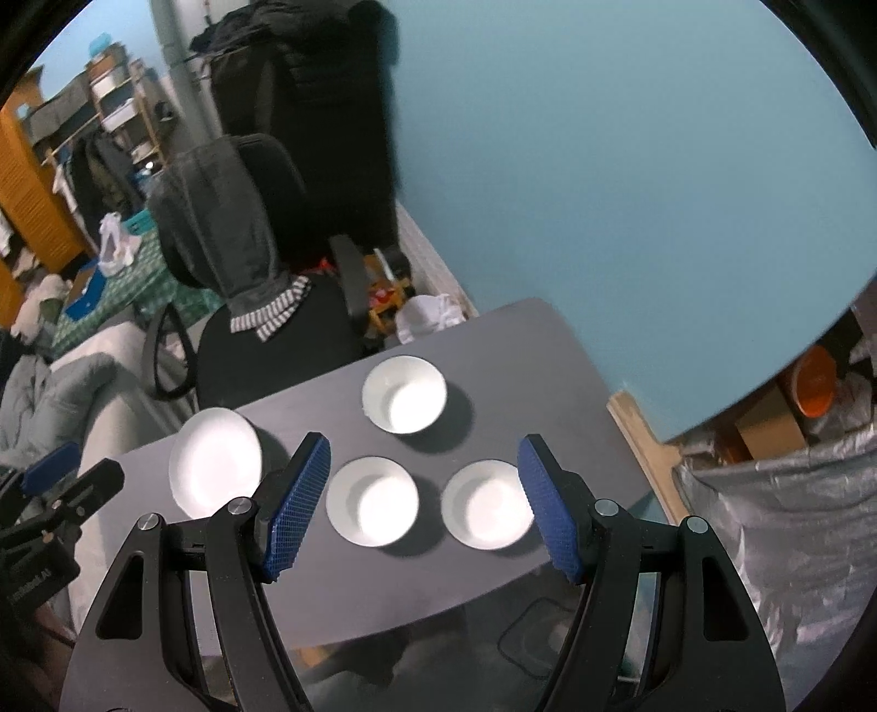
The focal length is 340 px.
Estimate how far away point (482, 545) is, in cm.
33.8
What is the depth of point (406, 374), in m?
0.462
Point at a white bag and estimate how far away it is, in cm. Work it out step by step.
Location: (425, 315)
Endpoints: (396, 325), (456, 303)
Apparent size = sqrt((456 - 396)^2 + (325 - 303)^2) = 64 px
Real size ≈ 18.3 cm
Distance = focal length * real size / apparent size = 340 * 18.3 / 64 = 97.2 cm
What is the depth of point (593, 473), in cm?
41.1
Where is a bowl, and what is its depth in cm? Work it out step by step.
Location: (403, 391)
Endpoints: (404, 355), (404, 434)
Apparent size = 434 - 355 = 79 px
Real size ≈ 10.6 cm
Distance = focal length * real size / apparent size = 340 * 10.6 / 79 = 45.6 cm
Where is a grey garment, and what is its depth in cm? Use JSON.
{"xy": [205, 201], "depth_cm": 62.3}
